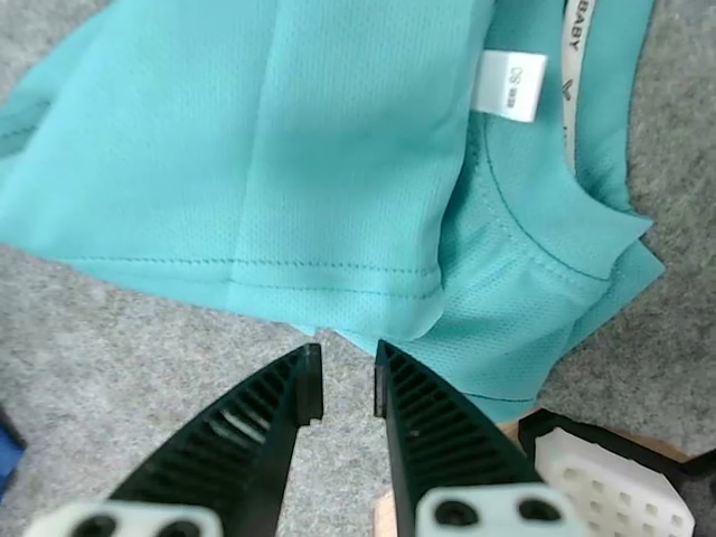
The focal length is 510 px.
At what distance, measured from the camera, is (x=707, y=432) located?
0.18 m

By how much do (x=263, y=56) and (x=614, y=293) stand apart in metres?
0.13

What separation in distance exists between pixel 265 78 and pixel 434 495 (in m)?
0.10

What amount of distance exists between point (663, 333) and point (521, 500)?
0.12m

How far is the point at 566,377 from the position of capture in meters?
0.18

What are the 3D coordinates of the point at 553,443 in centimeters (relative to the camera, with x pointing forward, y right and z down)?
(17.7, 7.2, 6.2)

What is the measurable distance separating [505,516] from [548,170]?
0.348 ft

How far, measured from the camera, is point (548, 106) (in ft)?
0.47

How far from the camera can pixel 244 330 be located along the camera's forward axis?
175mm

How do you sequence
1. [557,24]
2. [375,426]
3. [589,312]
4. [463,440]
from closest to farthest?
[463,440] < [557,24] < [589,312] < [375,426]

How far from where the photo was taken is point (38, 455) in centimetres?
19.7

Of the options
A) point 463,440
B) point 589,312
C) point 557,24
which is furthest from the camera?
point 589,312

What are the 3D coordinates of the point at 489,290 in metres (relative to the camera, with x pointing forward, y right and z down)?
(0.156, 0.044, 0.008)

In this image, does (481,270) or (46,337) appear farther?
(46,337)

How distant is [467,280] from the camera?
0.16 m

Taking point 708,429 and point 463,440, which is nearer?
point 463,440

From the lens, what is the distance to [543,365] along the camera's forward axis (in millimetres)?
167

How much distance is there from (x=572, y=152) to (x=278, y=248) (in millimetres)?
90

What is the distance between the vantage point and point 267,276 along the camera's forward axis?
142 millimetres

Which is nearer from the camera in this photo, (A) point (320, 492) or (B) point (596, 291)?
(B) point (596, 291)

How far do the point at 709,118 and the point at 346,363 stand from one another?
13.3cm

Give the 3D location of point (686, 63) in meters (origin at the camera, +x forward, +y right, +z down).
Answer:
(0.141, 0.095, -0.056)

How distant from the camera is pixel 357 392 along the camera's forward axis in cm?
18.1
